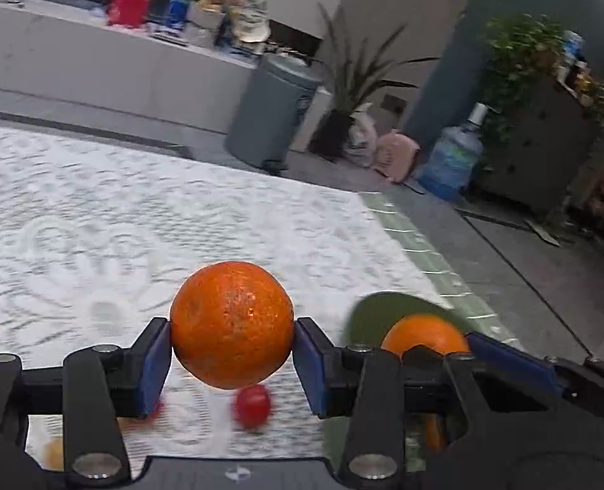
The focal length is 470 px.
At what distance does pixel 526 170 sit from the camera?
9.746 feet

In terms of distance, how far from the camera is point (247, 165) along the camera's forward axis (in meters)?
1.78

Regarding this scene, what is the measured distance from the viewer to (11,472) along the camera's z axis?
0.168ft

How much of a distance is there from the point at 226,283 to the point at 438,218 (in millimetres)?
2278

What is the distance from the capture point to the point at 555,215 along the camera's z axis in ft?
11.65

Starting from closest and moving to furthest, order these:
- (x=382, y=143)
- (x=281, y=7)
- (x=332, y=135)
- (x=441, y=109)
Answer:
1. (x=281, y=7)
2. (x=332, y=135)
3. (x=382, y=143)
4. (x=441, y=109)

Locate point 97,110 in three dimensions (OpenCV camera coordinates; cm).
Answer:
(-74.6, -49.6, 156.2)

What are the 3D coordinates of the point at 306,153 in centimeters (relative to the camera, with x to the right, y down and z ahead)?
(2.5, -42.9, 217.9)

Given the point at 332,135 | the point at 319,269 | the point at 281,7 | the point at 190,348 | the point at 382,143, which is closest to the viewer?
the point at 190,348

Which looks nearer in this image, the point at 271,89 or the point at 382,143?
the point at 271,89

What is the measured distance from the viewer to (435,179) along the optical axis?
8.475 ft

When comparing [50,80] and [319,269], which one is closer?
[319,269]

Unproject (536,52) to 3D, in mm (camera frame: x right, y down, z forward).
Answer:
(1475, -1130, 2442)

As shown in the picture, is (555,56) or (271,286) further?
(555,56)

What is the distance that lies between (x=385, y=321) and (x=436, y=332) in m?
0.20

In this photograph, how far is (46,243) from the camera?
360 mm

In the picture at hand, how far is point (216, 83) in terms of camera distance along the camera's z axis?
1.74m

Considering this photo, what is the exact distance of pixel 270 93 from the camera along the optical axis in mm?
1656

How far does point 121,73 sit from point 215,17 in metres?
0.45

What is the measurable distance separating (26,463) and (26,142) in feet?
1.69

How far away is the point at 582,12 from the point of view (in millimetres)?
2682

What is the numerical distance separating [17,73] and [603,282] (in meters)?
3.94

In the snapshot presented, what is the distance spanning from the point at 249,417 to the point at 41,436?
138mm
